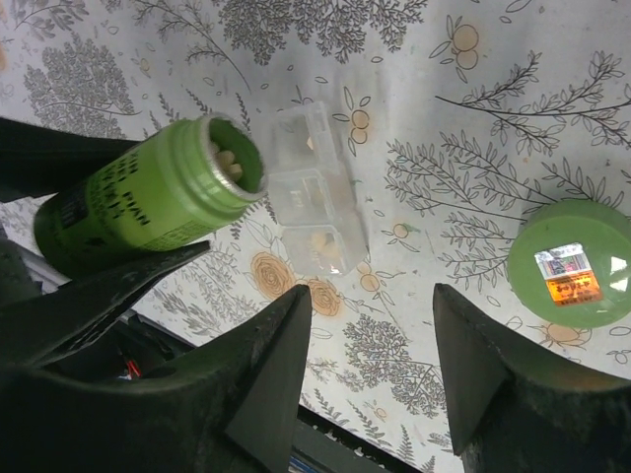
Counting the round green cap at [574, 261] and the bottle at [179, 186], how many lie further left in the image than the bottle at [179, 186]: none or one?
None.

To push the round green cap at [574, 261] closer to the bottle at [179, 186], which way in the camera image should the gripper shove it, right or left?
Left.

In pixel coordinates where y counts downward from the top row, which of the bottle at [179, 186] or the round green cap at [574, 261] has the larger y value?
The round green cap.

